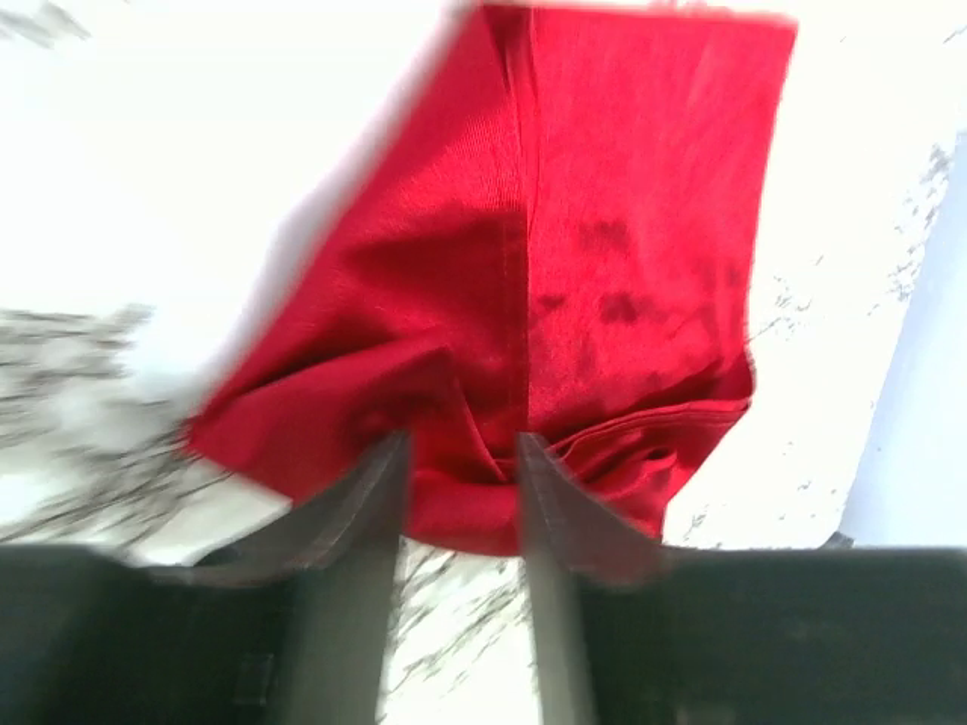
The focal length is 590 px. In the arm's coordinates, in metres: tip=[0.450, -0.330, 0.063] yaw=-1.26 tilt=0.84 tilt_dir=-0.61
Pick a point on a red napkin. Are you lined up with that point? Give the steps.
Red napkin: at (535, 265)
Going straight down, the gripper lands at: (394, 403)
Error right in the picture ≈ 0.057 m
Error up in the picture ≈ 0.031 m
Picture right, in the arm's axes = (cos(yaw), sin(yaw)) = (cos(-1.26), sin(-1.26)) = (0.306, -0.952)
Picture up, in the arm's axes = (-sin(yaw), cos(yaw)) = (0.952, 0.306)
Move = error right × picture right + error up × picture up = 0.057 × (0.306, -0.952) + 0.031 × (0.952, 0.306) = (0.047, -0.045) m
Target = tip + move = (0.450, -0.330) + (0.047, -0.045) = (0.497, -0.375) m
Length of the move = √(0.047² + (-0.045)²) = 0.065 m
Lined up (within 0.02 m)? 0.065 ≥ 0.02, so no
